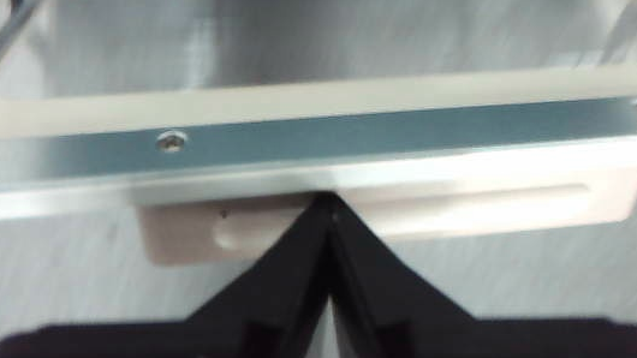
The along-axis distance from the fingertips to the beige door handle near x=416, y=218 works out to 0.03 meters.
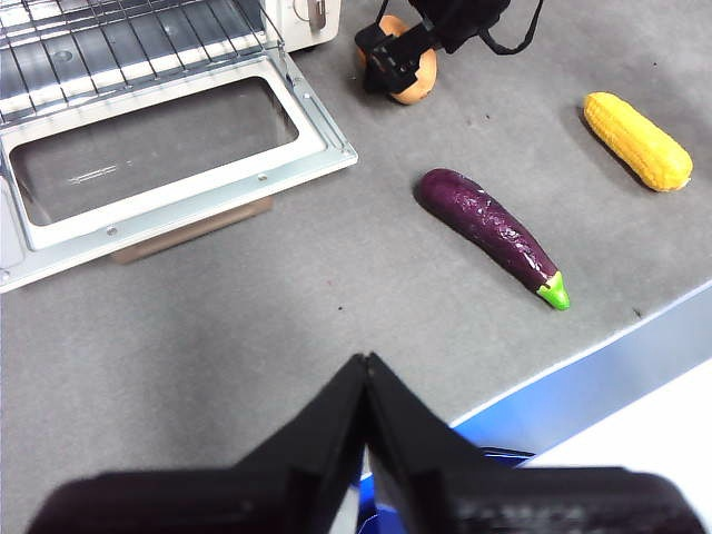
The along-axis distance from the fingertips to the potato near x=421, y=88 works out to 0.43 meters.
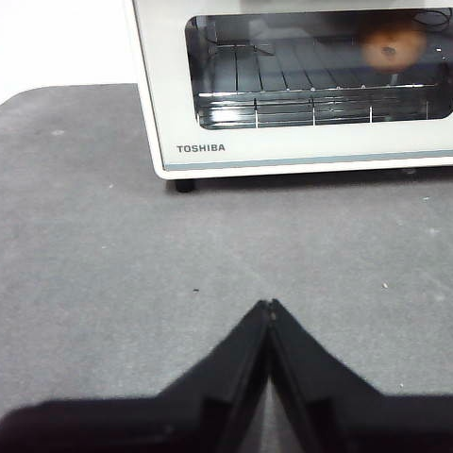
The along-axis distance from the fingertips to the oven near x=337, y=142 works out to 0.27 meters.
